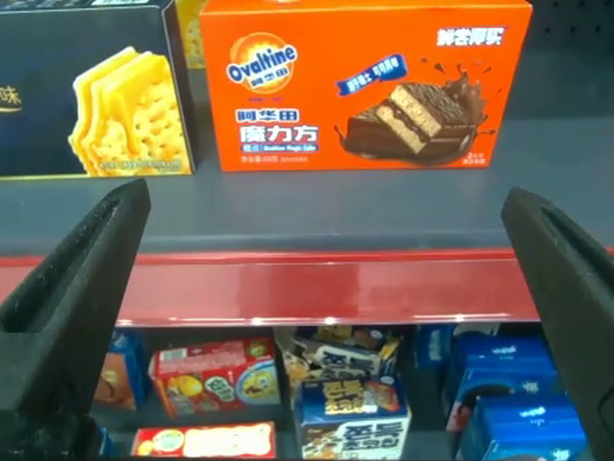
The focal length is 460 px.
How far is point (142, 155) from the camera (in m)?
0.29
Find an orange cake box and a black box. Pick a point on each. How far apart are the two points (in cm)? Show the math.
Orange cake box: at (362, 75), depth ≈ 25.9 cm
Black box: at (49, 88), depth ≈ 26.3 cm
Offset across the image ≈ 18.1 cm
Depth offset = 26.3 − 25.9 = 0.4 cm
Total distance = √(offset across the image² + depth offset²) = √(18.1² + 0.4²) = 18.1 cm
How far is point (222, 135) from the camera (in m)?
0.29
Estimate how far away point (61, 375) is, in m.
0.08
